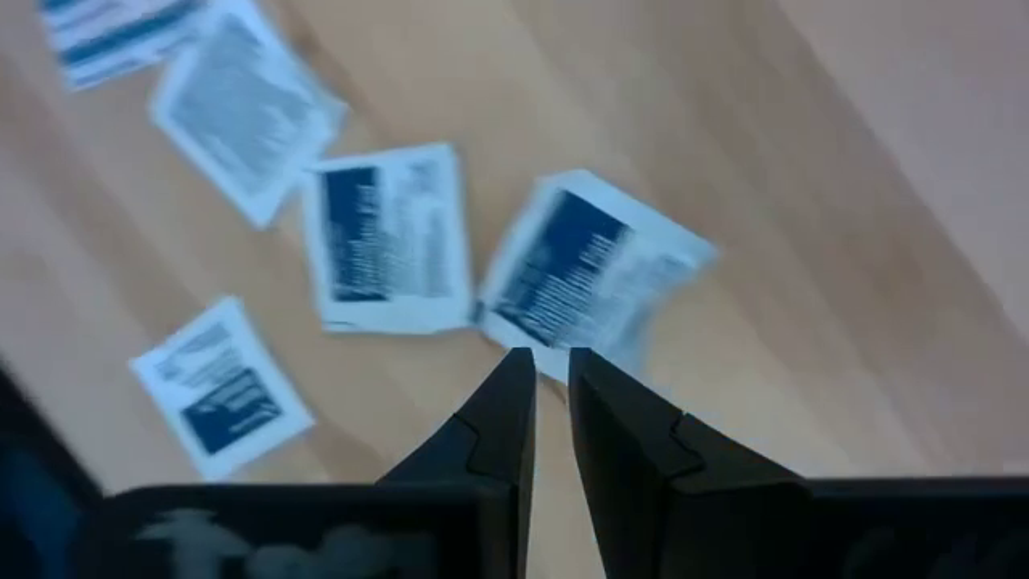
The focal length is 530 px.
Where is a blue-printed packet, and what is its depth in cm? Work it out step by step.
Location: (595, 258)
Edges: (507, 236), (646, 319)
Size in the image = sqrt((646 - 507)^2 + (319 - 236)^2) = 162 px
Physical size ≈ 4.1 cm
Distance = focal length * physical size / size in the image = 530 * 4.1 / 162 = 13.4 cm
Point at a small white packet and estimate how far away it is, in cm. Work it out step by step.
Location: (233, 410)
Edges: (182, 328), (263, 452)
Size in the image = sqrt((263 - 182)^2 + (452 - 328)^2) = 148 px
Physical size ≈ 4.9 cm
Distance = focal length * physical size / size in the image = 530 * 4.9 / 148 = 17.5 cm
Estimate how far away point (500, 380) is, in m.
0.089
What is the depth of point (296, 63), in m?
0.140
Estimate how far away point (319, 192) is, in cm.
14.7
